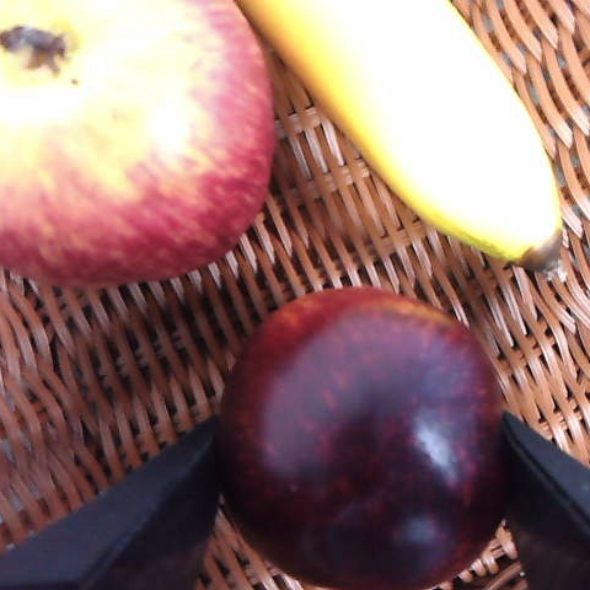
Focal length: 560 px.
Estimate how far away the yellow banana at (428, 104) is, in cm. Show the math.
Physical size ≈ 3.6 cm
Opposite edges: (365, 158), (489, 54)
Size in the image = sqrt((489 - 365)^2 + (158 - 54)^2) = 162 px
Depth = focal length * physical size / size in the image = 560 * 3.6 / 162 = 12.4 cm
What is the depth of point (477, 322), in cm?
16.2
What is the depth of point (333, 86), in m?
0.128
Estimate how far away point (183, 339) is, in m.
0.154
